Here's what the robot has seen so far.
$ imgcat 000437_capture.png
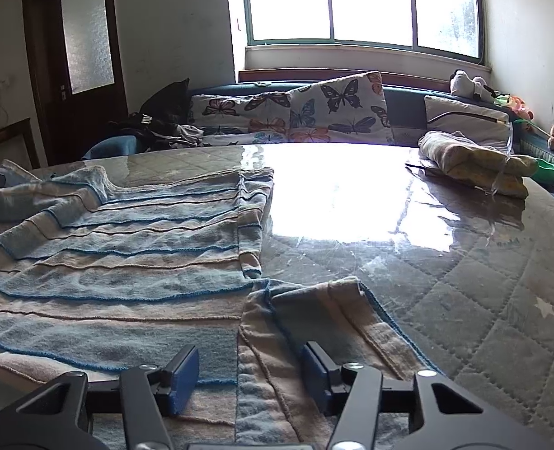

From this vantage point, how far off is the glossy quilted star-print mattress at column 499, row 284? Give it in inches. 9 inches
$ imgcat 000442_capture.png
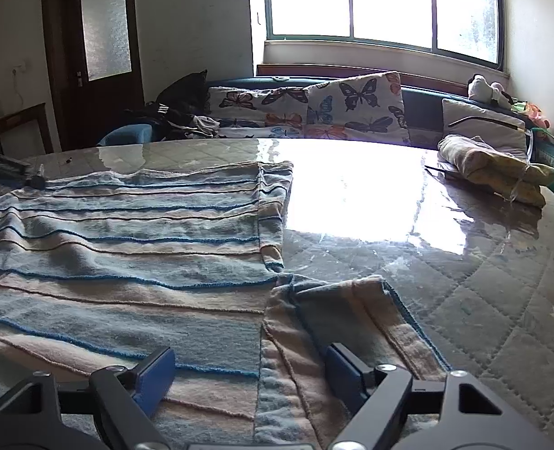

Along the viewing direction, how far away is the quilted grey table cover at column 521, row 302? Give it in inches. 8 inches
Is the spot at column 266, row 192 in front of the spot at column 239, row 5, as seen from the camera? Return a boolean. true
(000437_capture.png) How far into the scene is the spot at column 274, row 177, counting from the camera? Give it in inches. 17 inches
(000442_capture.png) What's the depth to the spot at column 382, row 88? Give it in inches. 70 inches
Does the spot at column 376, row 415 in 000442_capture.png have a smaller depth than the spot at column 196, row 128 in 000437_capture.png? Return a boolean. true
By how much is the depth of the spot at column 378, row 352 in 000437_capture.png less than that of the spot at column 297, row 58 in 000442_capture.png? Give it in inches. 91 inches
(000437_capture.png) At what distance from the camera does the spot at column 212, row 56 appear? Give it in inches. 78 inches
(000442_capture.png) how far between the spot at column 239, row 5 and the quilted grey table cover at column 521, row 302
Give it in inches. 88 inches
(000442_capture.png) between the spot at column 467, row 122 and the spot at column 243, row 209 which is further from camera the spot at column 467, row 122
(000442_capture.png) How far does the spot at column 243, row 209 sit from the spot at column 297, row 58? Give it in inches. 100 inches
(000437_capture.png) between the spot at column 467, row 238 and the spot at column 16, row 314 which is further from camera the spot at column 467, row 238
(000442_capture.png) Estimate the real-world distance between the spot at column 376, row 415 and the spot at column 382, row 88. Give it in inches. 78 inches
